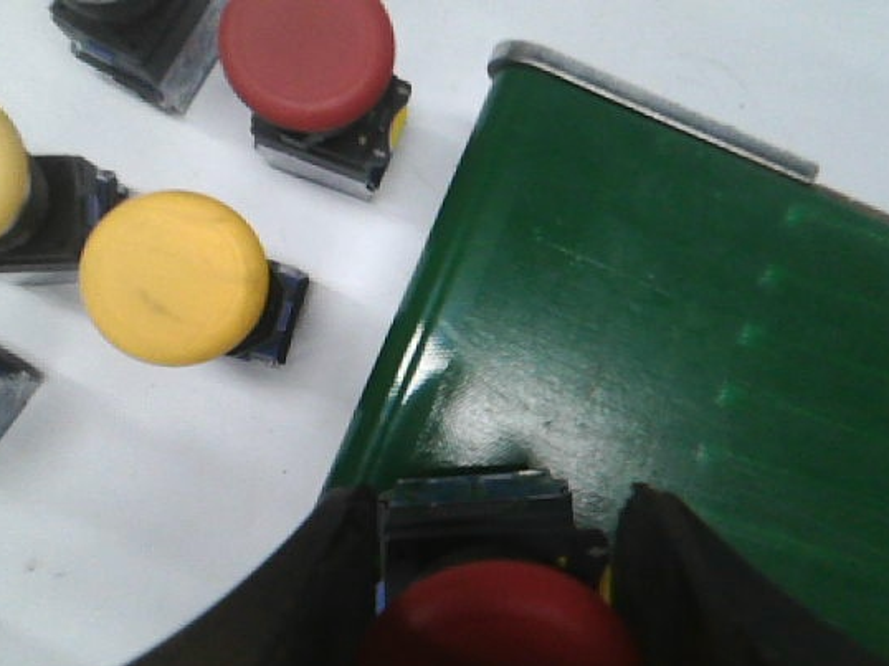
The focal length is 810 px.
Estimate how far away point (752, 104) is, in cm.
26.7
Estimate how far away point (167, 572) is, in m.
0.24
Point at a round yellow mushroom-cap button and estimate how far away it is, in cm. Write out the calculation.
Location: (172, 268)
Edges: (80, 278), (268, 278)
Span in pixels = 268 - 80 = 188 px
Real span ≈ 3.8 cm
Distance from the camera = focal length × real span / span in pixels = 810 × 3.8 / 188 = 16.4 cm
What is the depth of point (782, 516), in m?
0.19
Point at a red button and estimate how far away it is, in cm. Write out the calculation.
Location: (308, 61)
Edges: (223, 66), (392, 66)
Span in pixels = 392 - 223 = 169 px
Real span ≈ 3.6 cm
Distance from the camera = focal length × real span / span in pixels = 810 × 3.6 / 169 = 17.3 cm
